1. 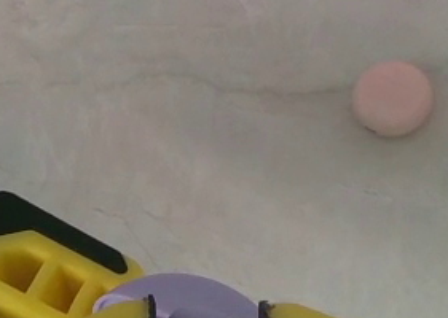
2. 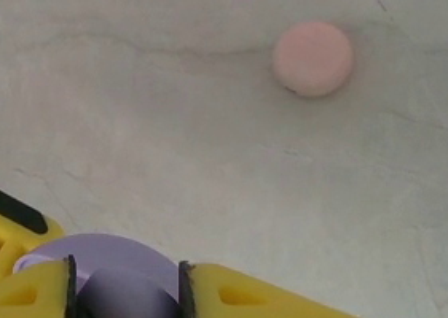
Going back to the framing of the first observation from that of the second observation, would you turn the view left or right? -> left
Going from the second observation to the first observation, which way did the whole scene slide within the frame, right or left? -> right
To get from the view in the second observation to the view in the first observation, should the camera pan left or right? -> left
